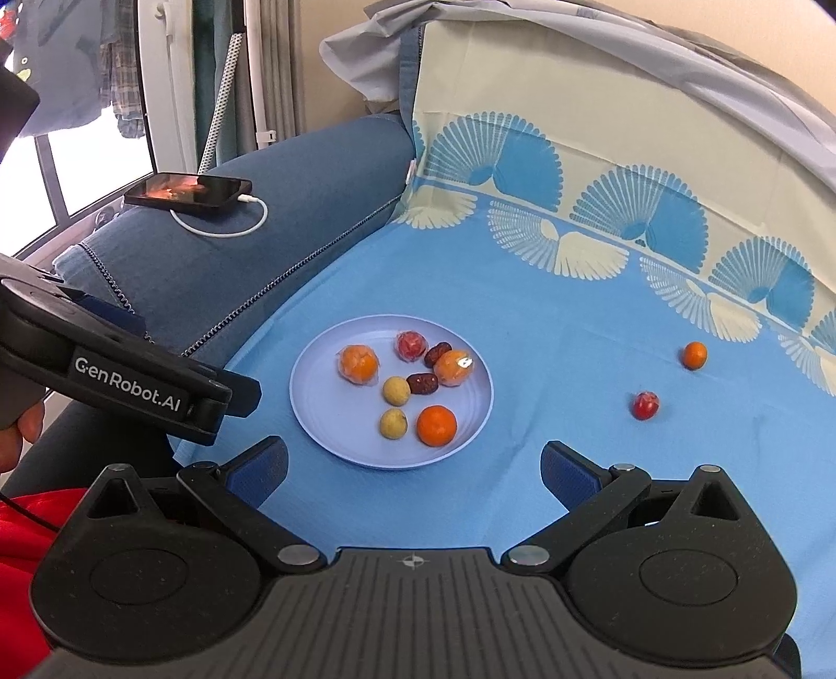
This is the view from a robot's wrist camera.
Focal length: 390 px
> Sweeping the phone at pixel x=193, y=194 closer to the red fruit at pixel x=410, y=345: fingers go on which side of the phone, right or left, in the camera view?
left
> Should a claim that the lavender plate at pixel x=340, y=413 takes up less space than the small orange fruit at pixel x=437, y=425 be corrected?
yes
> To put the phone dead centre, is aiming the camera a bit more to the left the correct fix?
yes
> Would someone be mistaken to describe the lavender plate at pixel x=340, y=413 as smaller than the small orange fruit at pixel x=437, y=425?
yes
